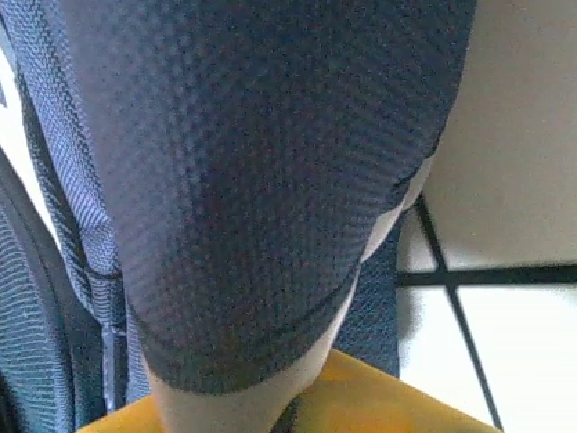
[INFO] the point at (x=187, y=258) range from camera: 4.9 centimeters
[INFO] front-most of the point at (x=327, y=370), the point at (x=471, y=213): The point at (x=327, y=370)
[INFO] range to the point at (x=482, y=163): 9.7 centimeters
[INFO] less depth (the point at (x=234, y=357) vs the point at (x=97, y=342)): The point at (x=234, y=357)
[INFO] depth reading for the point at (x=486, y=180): 9.7 centimeters
